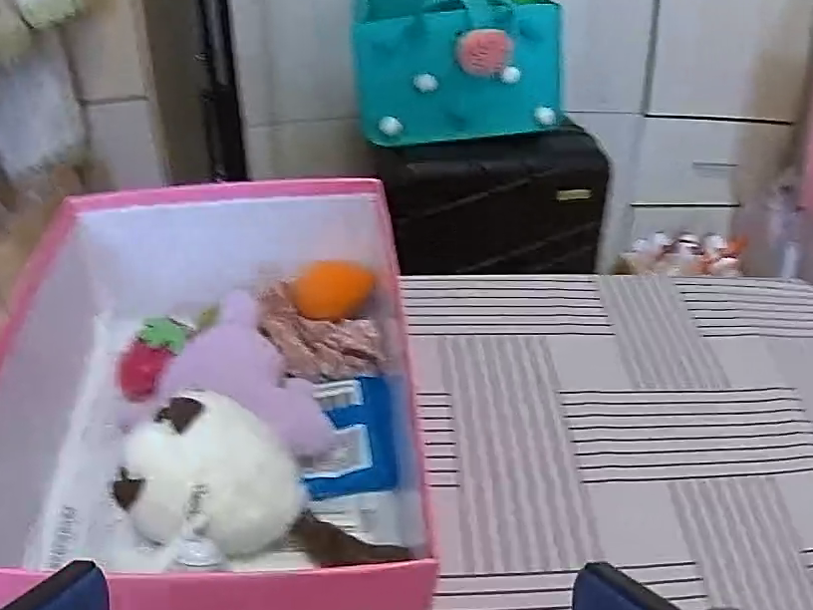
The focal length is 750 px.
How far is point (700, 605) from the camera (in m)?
0.34
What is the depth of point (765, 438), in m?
0.43
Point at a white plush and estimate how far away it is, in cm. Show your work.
Location: (226, 454)
Opposite edges: (141, 534), (276, 434)
Apparent size = √((276 − 141)² + (534 − 434)²) = 168 px
Actual size ≈ 7.8 cm
Distance = focal length × actual size ÷ apparent size = 750 × 7.8 ÷ 168 = 34.8 cm
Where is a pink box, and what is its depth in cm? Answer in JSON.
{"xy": [121, 256], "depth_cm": 48.6}
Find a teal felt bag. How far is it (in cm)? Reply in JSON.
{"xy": [458, 63], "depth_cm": 94.6}
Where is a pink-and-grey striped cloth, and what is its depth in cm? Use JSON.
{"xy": [713, 441], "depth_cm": 43.0}
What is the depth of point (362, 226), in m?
0.47
